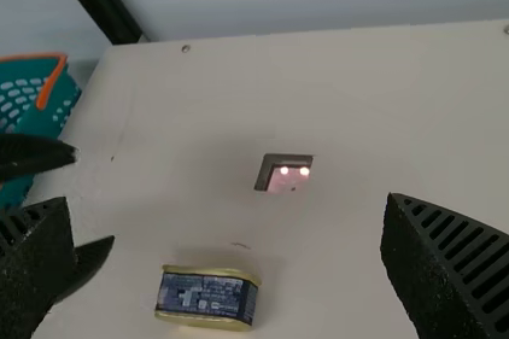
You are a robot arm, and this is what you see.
What would you say the width of the can seen at (198, 297) is?
A) 57 millimeters B) 104 millimeters
A)
Let me know the depth of the can seen at (198, 297).
A) 96 millimeters B) 974 millimeters C) 207 millimeters D) 449 millimeters
D)
distance from camera to the teal basket seen at (21, 94)?
A) 2434 millimeters B) 867 millimeters C) 1452 millimeters
B)
